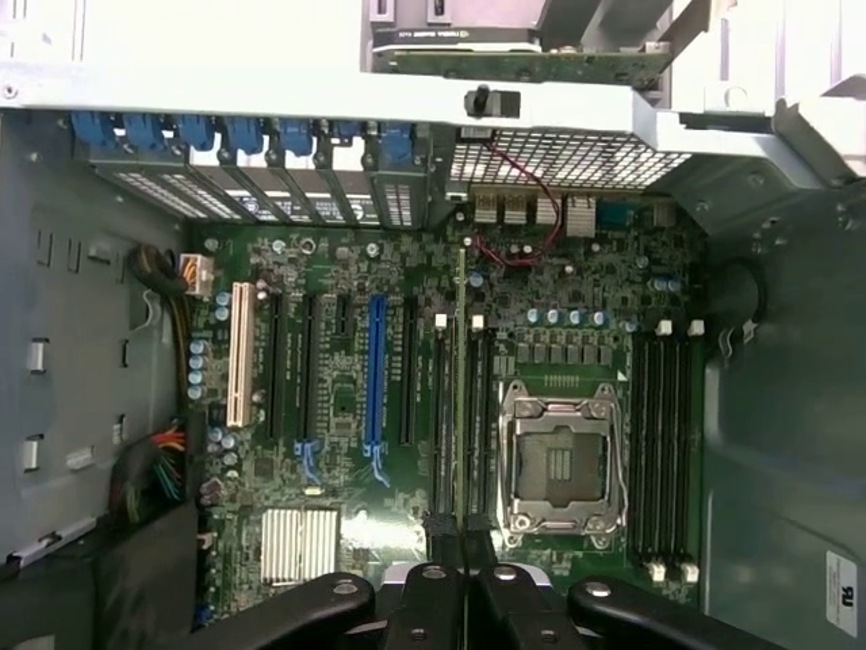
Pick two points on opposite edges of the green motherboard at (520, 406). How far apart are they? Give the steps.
Actual size ≈ 30.6 cm
Opposite edges: (209, 416), (700, 401)
Size in pixels = √((700 − 209)² + (416 − 401)²) = 491 px
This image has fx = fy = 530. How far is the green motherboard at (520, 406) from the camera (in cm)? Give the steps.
Depth = focal length × actual size ÷ size in pixels = 530 × 30.6 ÷ 491 = 33.0 cm
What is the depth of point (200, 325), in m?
0.33
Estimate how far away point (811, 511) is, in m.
0.24
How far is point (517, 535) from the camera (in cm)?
32.9
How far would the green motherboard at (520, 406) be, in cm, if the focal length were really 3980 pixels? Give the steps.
Depth = focal length × actual size ÷ size in pixels = 3980 × 30.6 ÷ 491 = 248.0 cm
